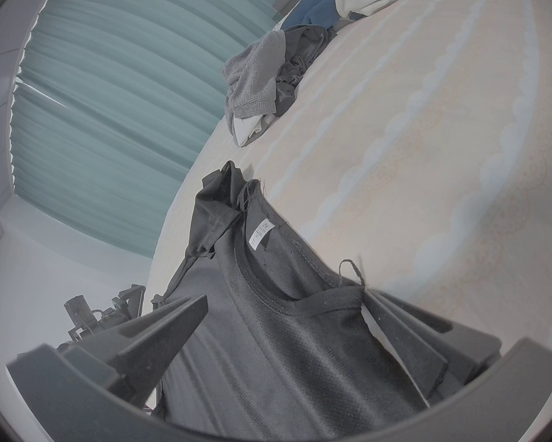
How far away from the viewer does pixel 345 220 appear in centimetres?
11.6

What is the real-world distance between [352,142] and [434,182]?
7.7 cm

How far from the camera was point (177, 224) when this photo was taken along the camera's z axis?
64.4 centimetres

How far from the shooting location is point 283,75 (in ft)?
0.86

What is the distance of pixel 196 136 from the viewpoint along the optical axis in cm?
136.7

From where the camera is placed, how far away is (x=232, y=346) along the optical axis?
15.2cm

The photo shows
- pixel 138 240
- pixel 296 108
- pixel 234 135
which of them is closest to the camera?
pixel 296 108

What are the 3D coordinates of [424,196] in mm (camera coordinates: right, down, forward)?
(85, -13, 78)

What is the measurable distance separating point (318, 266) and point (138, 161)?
1.93 meters

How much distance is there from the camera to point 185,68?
0.95 m

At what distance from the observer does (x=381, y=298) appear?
7.6 centimetres

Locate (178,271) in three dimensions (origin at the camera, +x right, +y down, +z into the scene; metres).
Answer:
(-0.221, 0.116, 0.356)

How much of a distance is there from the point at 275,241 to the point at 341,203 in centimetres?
6.9

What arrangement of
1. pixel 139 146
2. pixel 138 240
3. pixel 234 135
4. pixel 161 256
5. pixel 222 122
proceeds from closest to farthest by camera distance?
pixel 234 135, pixel 161 256, pixel 222 122, pixel 139 146, pixel 138 240

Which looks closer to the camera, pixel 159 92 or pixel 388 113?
pixel 388 113

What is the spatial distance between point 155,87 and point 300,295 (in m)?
1.71

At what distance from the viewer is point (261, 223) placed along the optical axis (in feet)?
0.60

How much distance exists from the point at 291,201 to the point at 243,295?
0.10m

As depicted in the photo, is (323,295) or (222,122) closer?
(323,295)

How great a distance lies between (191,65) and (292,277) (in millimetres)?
1619

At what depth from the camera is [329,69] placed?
207mm

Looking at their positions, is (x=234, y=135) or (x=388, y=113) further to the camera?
(x=234, y=135)

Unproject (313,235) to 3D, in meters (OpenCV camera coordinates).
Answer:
(0.030, 0.012, 0.133)
